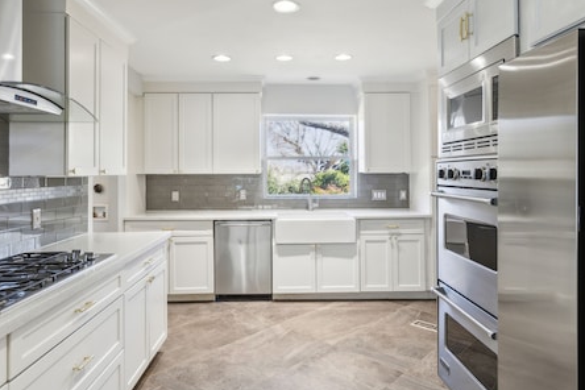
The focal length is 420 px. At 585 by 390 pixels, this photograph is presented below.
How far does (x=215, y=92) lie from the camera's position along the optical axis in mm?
4472

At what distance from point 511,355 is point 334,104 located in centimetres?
373

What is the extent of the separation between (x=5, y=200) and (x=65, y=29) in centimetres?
95

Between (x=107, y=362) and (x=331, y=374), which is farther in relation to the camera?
(x=331, y=374)

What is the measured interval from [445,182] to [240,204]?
294 centimetres

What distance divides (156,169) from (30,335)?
323 centimetres

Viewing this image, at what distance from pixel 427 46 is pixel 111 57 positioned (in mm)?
2431

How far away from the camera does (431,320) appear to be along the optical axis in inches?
150

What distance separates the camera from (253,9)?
8.26 ft

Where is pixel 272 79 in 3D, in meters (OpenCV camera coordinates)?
(-0.23, -1.29, 4.57)

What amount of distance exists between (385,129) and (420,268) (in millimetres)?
1510

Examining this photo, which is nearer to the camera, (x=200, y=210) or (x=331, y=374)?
(x=331, y=374)

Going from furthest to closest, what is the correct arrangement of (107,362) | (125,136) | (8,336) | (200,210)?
(200,210) → (125,136) → (107,362) → (8,336)

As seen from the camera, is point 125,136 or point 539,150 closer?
point 539,150

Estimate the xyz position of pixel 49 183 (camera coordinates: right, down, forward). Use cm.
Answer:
(-151, -7, 256)

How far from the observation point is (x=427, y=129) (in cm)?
434

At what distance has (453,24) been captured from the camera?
2.22 meters

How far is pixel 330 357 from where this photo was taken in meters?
3.05

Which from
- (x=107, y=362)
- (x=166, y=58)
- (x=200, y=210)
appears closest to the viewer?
(x=107, y=362)

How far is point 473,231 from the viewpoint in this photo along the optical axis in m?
1.98

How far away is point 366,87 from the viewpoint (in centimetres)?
451

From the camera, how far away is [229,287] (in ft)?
14.1

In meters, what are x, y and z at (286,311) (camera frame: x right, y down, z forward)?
(-0.06, 1.10, 4.04)
